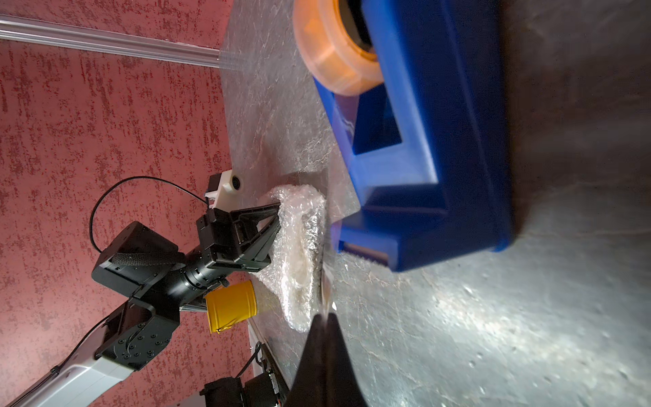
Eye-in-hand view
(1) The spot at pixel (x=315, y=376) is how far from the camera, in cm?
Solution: The spot at pixel (x=315, y=376) sits about 6.5 centimeters away.
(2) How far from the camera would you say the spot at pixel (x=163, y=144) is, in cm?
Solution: Approximately 62.7 centimeters.
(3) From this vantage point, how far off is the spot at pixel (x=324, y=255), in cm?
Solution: Estimated at 25.9 centimeters.
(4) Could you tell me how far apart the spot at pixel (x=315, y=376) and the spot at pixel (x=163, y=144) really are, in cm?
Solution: I'd say 73.4 centimeters.
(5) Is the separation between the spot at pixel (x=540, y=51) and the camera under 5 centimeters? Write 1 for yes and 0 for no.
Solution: 0
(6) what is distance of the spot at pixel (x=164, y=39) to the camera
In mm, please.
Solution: I'd estimate 588 millimeters.
